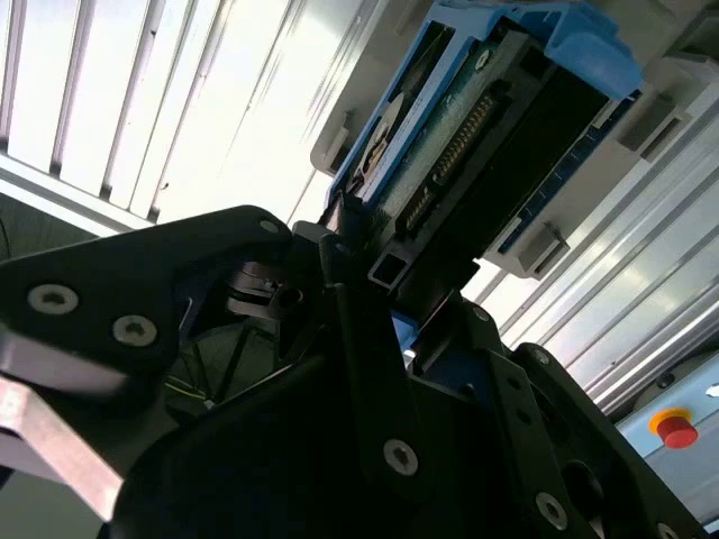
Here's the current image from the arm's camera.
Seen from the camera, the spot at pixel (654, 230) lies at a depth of 35.4 cm.
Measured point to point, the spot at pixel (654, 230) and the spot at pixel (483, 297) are 14.4 cm apart.
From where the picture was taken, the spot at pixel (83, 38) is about 30.0 cm away.
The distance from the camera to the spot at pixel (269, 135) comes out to 32.9 cm.
